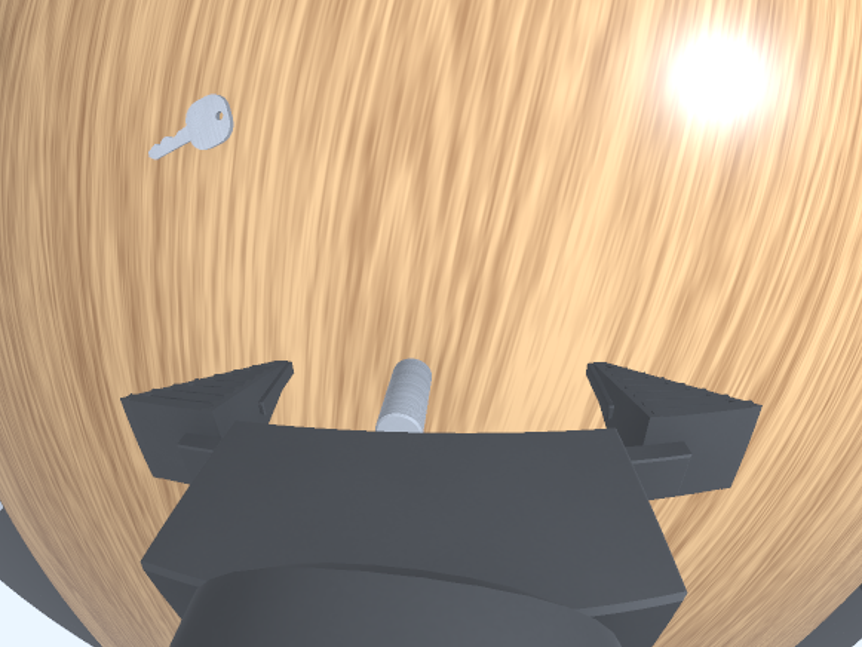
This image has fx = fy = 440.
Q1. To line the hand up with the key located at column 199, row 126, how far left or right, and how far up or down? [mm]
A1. 107 left and 86 up

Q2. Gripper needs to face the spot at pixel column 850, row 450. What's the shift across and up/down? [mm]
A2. 295 right and 114 down

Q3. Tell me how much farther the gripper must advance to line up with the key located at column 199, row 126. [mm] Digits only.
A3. 51

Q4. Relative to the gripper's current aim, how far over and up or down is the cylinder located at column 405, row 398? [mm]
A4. 14 left and 24 down

